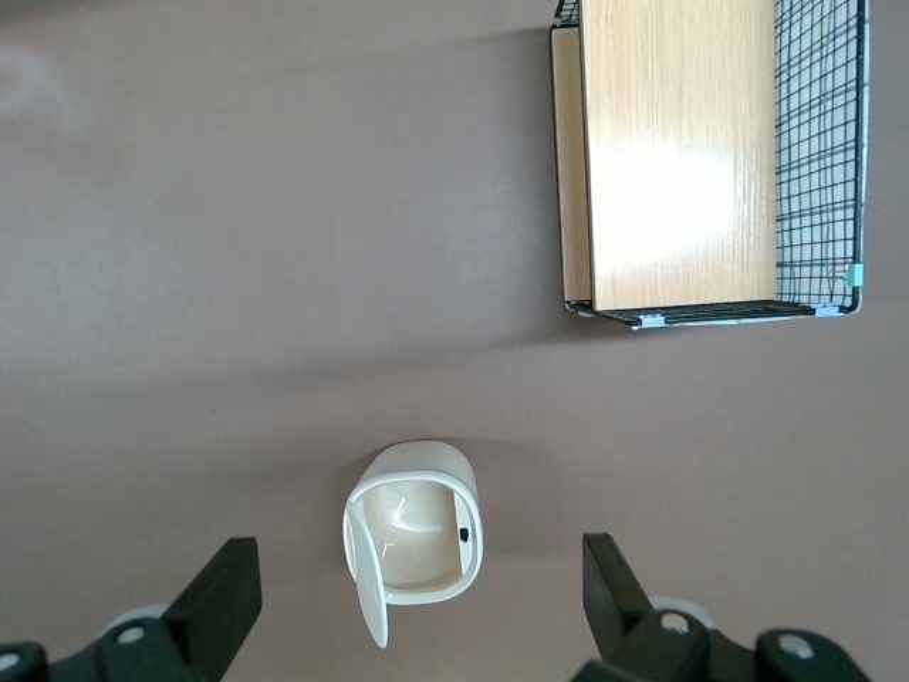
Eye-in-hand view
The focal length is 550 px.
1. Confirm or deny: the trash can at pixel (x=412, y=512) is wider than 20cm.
Nope
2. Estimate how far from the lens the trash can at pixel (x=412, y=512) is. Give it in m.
0.524m
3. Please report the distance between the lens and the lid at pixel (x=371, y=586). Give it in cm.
48.8cm
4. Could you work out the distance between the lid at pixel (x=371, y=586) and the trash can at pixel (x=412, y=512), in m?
0.074m
